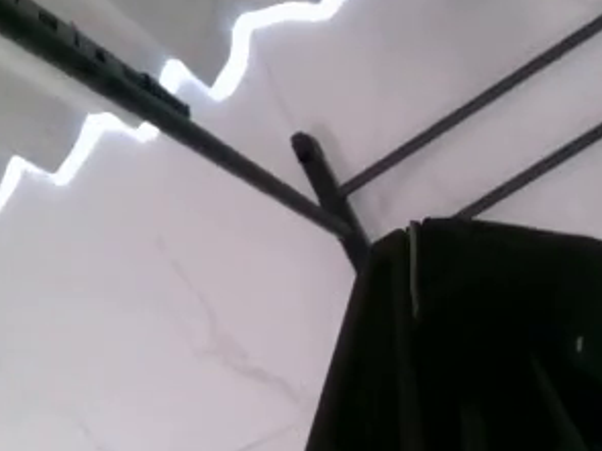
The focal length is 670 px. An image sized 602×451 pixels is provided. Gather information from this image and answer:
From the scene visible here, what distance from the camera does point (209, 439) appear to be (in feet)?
3.626

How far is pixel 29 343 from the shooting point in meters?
1.327

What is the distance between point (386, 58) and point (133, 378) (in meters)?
0.711

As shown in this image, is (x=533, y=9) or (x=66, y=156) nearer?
(x=533, y=9)

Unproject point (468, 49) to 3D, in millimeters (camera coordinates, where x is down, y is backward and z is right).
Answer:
(-280, -1069, 269)

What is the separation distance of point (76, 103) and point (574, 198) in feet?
3.263

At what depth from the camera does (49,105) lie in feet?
4.764

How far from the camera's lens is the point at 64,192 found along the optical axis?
1374 mm

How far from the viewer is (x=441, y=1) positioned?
1114 mm

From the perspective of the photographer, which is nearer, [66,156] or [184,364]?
[184,364]

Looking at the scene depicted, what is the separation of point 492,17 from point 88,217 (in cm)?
82.5

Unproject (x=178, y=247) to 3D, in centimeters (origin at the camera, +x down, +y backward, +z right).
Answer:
(4.3, -122.1, -21.7)

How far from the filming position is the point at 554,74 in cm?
99.5

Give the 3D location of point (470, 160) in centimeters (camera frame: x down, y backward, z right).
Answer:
(-10.0, -102.1, 26.2)

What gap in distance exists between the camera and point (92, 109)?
4.566ft

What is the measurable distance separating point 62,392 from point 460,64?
3.032 ft

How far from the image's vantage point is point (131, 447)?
117.1 cm

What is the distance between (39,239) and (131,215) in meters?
0.225

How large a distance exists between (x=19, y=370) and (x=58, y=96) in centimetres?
56.1

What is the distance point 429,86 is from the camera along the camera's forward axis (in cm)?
108.4
